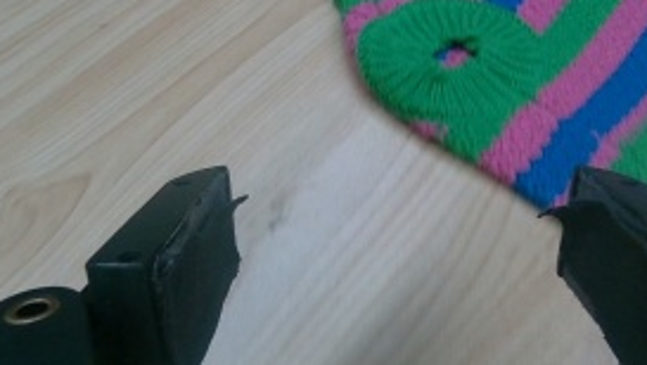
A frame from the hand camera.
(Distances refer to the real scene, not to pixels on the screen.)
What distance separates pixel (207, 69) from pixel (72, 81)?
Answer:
5.1 centimeters
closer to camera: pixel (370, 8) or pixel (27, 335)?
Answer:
pixel (27, 335)
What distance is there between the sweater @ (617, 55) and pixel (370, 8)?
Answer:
9.4 centimeters
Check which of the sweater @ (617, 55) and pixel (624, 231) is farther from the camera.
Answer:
the sweater @ (617, 55)
